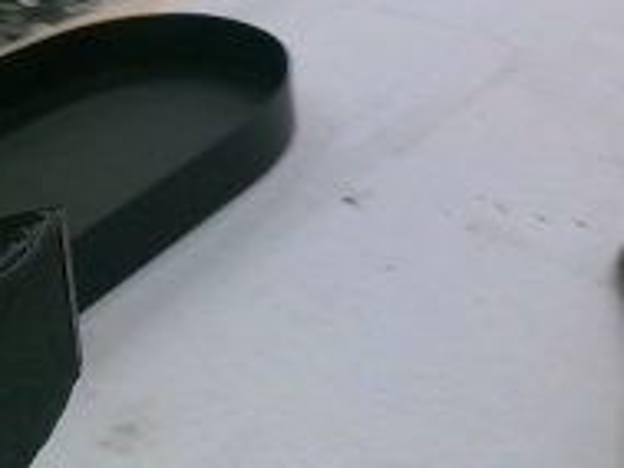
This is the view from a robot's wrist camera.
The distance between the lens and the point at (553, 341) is 22.4 cm.
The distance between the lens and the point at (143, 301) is 25.4 cm.
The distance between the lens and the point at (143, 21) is 38.8 cm.
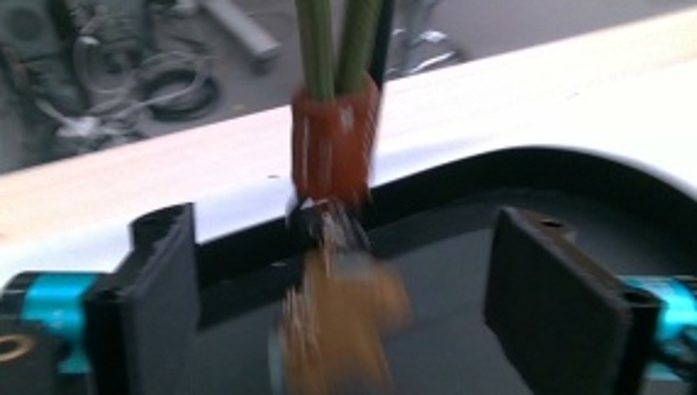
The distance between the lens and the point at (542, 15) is 189.0 cm.
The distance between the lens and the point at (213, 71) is 160.1 cm.
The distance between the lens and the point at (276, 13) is 190.6 cm.
